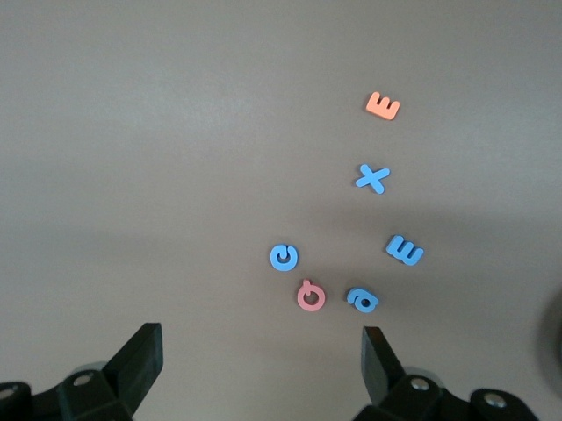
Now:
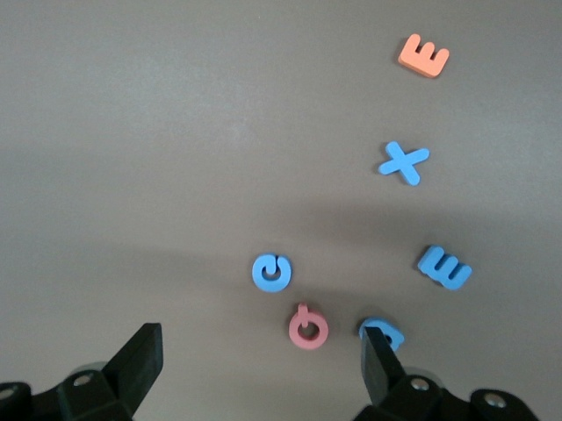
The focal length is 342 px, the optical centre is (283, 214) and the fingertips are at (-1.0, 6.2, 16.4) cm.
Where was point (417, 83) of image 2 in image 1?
[379, 124]
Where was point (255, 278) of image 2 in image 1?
[272, 262]
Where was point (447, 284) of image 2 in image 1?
[407, 262]
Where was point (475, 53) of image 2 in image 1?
[418, 103]
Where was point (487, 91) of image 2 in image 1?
[428, 128]
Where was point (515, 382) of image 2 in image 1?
[461, 331]
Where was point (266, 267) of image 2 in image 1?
[280, 254]
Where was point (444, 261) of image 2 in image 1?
[404, 246]
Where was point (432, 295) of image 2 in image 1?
[397, 269]
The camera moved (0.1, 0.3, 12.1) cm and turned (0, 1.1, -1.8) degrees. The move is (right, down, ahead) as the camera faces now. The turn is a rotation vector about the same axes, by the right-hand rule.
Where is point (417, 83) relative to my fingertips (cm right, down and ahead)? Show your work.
Same point in image 1: (379, 124)
Lens distortion: small
With the camera's turn undone = (379, 124) rotated by (0, -1.1, 1.8) degrees = (375, 127)
Shift in y = 127 - 83 = 44 px
Pixels from centre = 127 - 214 = -87 px
Depth = (focal length * move down - pixels from centre * move ahead) / shift = (342 * 0.3 - (-87) * 12.1) / 44 = (102.6 - (-1052.7)) / 44 = 1155.3 / 44 = 26.3 cm
Right of the camera = (x - centre x) * depth / focal length = (417 - 283) * 26.3 / 342 = 10.3 cm
Down from the camera = (y - centre y) * depth / focal length = (83 - 214) * 26.3 / 342 = -10.1 cm
From the fingertips = (right, down, depth) - fingertips = (10.3, -10.1, 26.3) - (-1.0, 6.2, 16.4) = (11.3, -16.3, 9.9) cm
Between the fingers? no
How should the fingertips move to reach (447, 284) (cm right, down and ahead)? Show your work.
Same point in image 1: (407, 262)
Lens distortion: small
With the camera's turn undone = (407, 262) rotated by (0, -1.1, 1.8) degrees = (398, 265)
Shift in x = 398 - 447 = -49 px
Pixels from centre = 398 - 283 = 115 px
Depth = (focal length * move right - pixels from centre * move ahead) / shift = (342 * 0.1 - 115 * 12.1) / (-49) = (34.2 - 1391.5) / (-49) = -1357.3 / (-49) = 27.7 cm
Right of the camera = (x - centre x) * depth / focal length = (447 - 283) * 27.7 / 342 = 13.3 cm
Down from the camera = (y - centre y) * depth / focal length = (284 - 214) * 27.7 / 342 = 5.7 cm
From the fingertips = (right, down, depth) - fingertips = (13.3, 5.7, 27.7) - (-1.0, 6.2, 16.4) = (14.3, -0.5, 11.3) cm
Between the fingers? no
